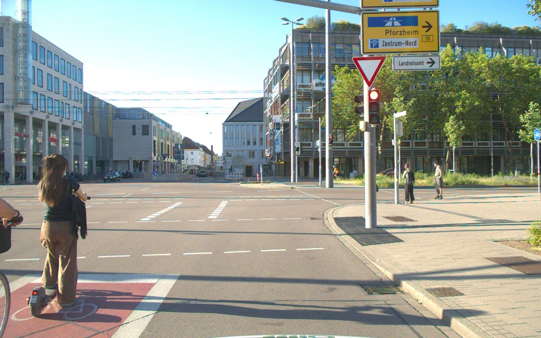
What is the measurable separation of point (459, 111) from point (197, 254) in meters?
60.3

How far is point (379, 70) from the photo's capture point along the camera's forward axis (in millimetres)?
11205

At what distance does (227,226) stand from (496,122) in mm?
68341

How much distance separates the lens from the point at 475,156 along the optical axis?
7353cm

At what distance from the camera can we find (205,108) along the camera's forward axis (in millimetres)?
33970

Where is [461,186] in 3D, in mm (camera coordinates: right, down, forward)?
(12283, 1291, 29968)

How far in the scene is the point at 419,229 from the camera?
10.6 meters

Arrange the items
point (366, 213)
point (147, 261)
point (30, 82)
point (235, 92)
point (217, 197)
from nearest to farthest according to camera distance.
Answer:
point (147, 261) → point (366, 213) → point (217, 197) → point (235, 92) → point (30, 82)

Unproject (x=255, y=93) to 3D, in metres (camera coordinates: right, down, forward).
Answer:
(-1.44, -5.27, 34.43)

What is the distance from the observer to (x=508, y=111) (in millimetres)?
57763

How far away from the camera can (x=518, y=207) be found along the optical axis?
15457 mm

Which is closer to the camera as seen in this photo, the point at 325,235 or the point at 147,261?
the point at 147,261

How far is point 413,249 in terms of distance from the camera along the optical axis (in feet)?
27.0

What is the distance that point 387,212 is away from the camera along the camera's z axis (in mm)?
14666

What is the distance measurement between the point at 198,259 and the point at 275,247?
5.53ft

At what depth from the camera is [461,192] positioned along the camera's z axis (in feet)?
82.6

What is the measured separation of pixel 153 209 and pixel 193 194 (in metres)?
7.30

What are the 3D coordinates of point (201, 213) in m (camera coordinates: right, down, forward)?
(-2.39, 1.46, 14.82)

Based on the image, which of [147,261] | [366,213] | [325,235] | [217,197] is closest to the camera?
[147,261]

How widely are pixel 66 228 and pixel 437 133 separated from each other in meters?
63.9

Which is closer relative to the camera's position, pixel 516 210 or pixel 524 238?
pixel 524 238

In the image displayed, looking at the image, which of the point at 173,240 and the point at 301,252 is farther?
the point at 173,240

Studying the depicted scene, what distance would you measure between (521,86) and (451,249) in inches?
2570
